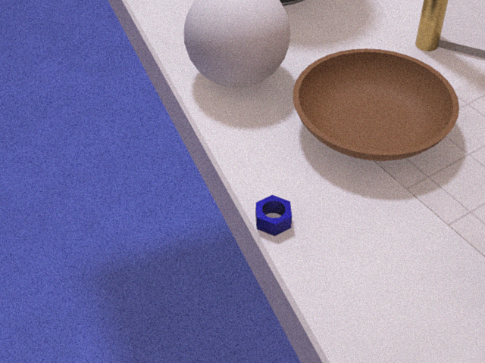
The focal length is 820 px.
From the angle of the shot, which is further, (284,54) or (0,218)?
(0,218)

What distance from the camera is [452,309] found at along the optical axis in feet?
1.140

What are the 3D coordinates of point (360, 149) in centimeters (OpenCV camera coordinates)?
(5.6, -1.5, 38.7)

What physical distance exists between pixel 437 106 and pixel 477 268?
0.097 metres

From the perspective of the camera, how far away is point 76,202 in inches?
49.84

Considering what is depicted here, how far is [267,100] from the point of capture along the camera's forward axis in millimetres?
443

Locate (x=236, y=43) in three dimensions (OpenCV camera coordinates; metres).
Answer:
(-0.003, -0.069, 0.410)

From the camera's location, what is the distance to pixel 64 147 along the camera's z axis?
1.353m

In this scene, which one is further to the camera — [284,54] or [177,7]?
[177,7]

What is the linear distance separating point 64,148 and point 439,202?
103.6 cm

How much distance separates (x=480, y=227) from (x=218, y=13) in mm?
164

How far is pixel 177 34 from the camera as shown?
48.5 centimetres

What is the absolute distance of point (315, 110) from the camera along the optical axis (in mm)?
426

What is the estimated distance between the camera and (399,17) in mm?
498

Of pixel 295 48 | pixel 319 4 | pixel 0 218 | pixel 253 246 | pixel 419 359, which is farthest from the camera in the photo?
pixel 0 218

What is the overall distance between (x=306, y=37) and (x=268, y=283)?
173 mm

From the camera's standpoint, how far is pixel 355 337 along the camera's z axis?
1.107ft

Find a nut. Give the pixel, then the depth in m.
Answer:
(273, 207), 0.383 m
